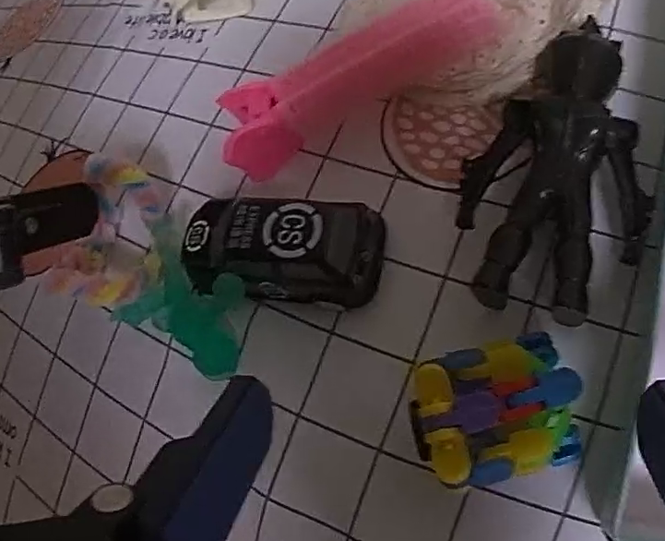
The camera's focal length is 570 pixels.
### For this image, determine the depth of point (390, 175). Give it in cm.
Approx. 19.7 cm.

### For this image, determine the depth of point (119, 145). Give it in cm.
Approx. 24.9 cm.

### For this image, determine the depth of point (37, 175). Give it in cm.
Approx. 26.4 cm.

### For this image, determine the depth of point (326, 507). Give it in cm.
Approx. 16.7 cm.

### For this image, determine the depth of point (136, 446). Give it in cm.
Approx. 19.6 cm.

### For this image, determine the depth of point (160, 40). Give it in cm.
Approx. 26.7 cm.

